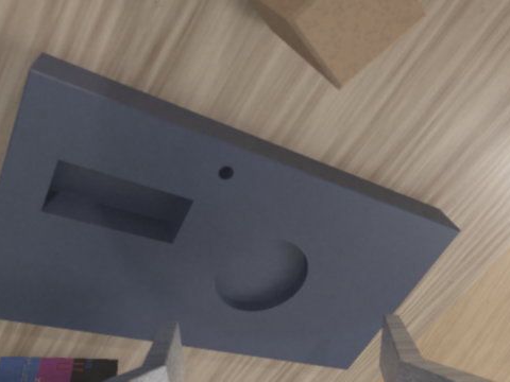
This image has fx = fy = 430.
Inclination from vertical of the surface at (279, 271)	90°
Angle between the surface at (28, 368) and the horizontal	90°
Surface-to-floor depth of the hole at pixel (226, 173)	0.5 cm
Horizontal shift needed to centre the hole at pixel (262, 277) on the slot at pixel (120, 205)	5.6 cm
